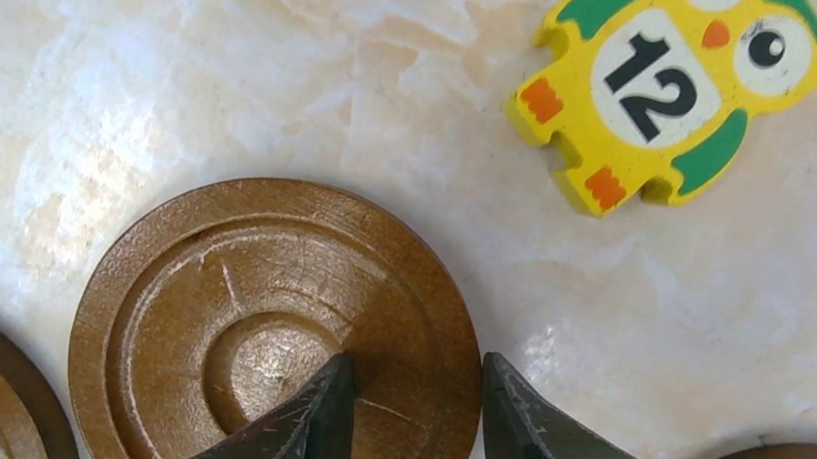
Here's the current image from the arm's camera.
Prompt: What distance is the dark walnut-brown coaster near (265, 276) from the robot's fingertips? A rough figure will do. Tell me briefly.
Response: I'd put it at 5 centimetres.

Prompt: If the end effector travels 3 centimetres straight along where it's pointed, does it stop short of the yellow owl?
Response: Yes

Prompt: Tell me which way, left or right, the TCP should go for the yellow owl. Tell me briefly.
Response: Right, judging by the image.

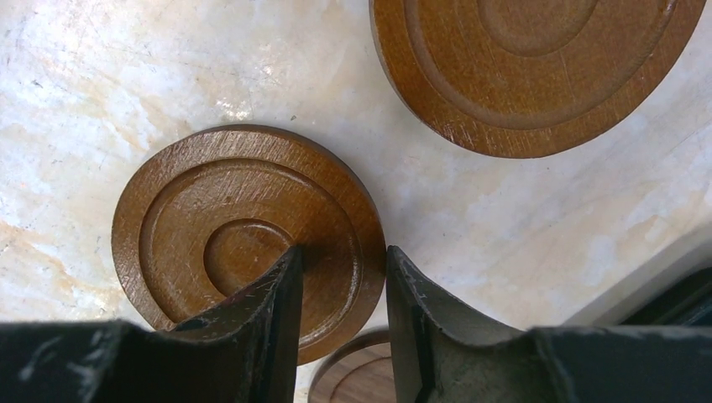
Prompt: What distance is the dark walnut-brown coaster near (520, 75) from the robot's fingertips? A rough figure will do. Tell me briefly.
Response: I'd put it at 9 centimetres.

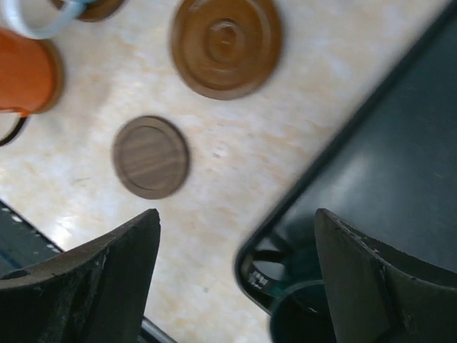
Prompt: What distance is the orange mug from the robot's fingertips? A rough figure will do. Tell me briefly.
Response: I'd put it at 28 centimetres.

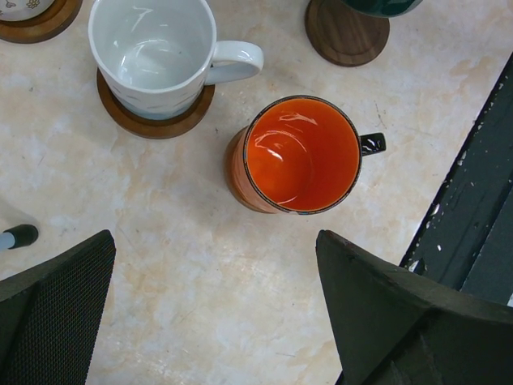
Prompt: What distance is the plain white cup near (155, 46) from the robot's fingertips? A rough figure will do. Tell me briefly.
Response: I'd put it at 24 centimetres.

